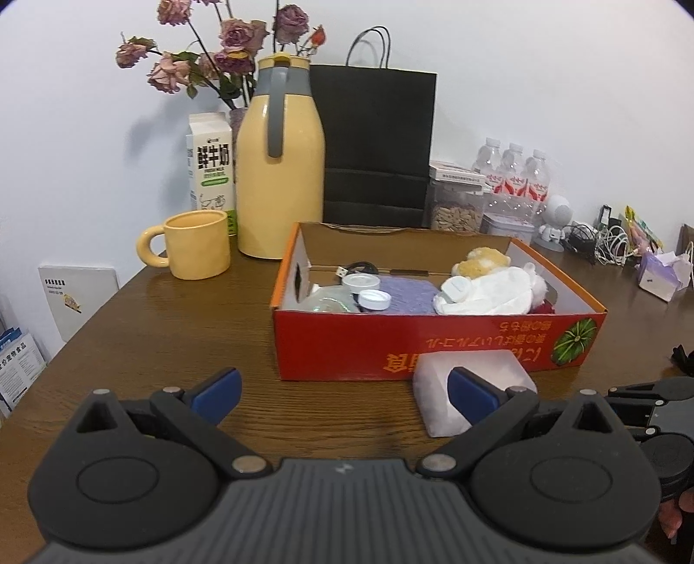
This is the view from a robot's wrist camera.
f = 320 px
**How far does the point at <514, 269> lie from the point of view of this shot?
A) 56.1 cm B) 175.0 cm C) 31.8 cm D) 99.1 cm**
C

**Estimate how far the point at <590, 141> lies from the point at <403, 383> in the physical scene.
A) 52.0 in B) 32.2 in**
B

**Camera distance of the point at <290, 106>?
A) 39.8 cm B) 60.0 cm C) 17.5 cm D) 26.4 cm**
A

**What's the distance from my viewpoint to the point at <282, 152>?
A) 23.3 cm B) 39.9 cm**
B

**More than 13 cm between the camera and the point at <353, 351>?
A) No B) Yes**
B

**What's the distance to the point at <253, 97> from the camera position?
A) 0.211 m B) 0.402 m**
B

